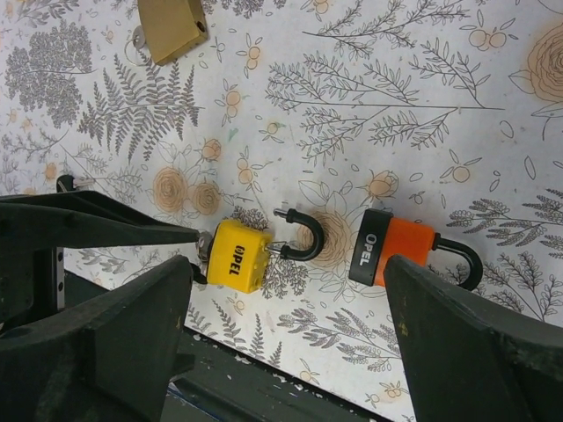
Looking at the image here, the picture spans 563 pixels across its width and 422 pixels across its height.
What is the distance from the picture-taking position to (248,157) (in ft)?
0.95

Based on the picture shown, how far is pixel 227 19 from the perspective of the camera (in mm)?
293

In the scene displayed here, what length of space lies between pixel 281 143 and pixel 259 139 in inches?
0.75

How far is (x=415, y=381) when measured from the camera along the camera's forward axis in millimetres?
112

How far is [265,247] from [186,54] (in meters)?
0.17

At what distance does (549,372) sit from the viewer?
0.176 feet

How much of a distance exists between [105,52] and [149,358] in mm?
343

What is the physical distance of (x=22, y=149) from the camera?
17.18 inches

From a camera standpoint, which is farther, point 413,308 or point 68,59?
point 68,59

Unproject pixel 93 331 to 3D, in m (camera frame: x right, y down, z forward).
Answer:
(-0.038, 0.025, 0.077)

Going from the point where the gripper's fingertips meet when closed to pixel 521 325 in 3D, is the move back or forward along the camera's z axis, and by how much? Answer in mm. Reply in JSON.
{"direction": "back", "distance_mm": 74}

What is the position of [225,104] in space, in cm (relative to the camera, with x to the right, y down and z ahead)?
(-4.3, -8.3, 29.8)

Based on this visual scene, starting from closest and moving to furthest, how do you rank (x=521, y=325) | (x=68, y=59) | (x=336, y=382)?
(x=521, y=325) < (x=336, y=382) < (x=68, y=59)

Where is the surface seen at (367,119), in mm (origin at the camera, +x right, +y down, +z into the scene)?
(56, -59, 246)

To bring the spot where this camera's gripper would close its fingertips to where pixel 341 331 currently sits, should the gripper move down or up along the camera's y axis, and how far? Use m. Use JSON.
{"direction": "down", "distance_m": 0.064}

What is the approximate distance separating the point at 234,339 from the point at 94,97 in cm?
26.6

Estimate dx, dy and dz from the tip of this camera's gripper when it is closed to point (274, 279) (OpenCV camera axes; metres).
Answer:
(-0.008, 0.031, 0.138)

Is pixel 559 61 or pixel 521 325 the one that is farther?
pixel 559 61

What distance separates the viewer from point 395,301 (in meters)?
0.13

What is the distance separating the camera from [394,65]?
23.5cm

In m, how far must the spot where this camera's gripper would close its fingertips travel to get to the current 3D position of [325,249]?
0.12

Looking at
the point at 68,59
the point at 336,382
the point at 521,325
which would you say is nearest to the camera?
the point at 521,325

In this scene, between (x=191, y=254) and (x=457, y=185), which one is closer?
(x=457, y=185)

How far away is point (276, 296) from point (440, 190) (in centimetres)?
13.9

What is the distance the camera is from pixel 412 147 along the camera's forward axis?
0.23 meters

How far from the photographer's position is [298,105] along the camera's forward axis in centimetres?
26.8

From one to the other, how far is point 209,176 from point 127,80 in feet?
0.42
